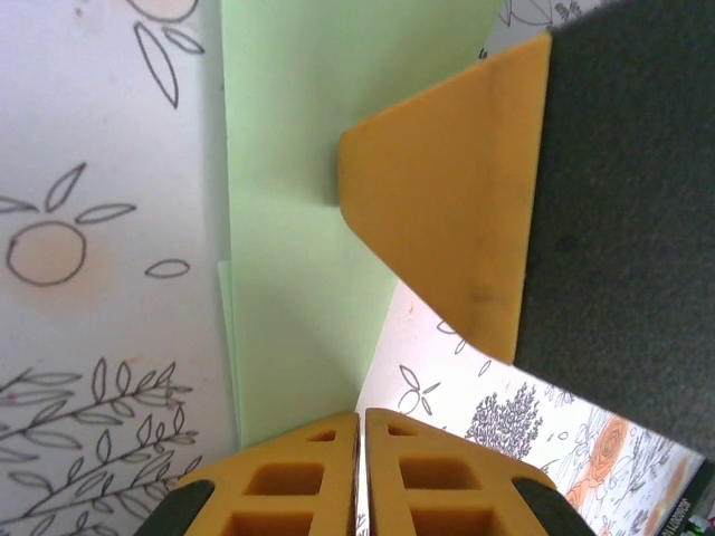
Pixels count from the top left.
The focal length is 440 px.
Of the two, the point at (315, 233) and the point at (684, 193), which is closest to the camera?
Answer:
the point at (684, 193)
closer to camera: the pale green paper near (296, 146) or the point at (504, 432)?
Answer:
the pale green paper near (296, 146)
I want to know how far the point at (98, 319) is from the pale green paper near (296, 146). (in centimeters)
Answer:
3.9 centimetres
